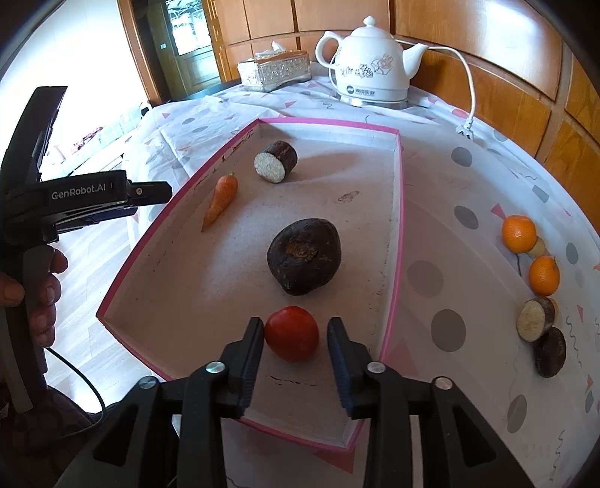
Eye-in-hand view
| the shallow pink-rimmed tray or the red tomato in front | The red tomato. |
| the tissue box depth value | 17.0 inches. |
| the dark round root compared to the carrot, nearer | The dark round root. |
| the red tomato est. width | 1.1 inches. |
